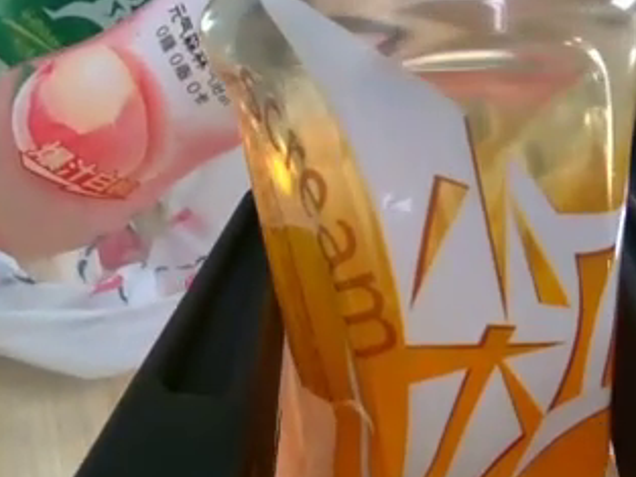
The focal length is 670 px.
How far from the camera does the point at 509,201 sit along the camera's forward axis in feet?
0.255

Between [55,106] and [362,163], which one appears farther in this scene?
[55,106]

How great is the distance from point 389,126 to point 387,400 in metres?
0.034

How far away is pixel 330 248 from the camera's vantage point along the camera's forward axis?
0.083m

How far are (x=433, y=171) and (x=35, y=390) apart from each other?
203 mm

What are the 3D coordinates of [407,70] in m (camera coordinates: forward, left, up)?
(0.077, -0.011, 0.020)

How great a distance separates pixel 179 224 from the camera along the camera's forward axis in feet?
1.004

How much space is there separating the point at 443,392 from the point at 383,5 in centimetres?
4.8

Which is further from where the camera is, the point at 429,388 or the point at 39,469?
the point at 39,469

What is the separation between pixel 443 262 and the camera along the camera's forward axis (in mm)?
79

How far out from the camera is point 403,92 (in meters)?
0.077

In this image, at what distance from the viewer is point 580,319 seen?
0.082 m

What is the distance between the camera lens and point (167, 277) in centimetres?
27.1

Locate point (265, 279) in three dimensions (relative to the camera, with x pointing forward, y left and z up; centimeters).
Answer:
(10.1, 0.8, -0.6)

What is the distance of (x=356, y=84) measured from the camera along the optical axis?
0.256 ft

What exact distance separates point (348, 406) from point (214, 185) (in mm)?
248

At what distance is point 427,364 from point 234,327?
0.028 metres

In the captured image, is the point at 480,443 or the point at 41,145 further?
the point at 41,145

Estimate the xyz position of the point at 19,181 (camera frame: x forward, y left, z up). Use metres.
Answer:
(0.229, 0.098, 0.019)

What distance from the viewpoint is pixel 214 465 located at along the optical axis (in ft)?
0.241
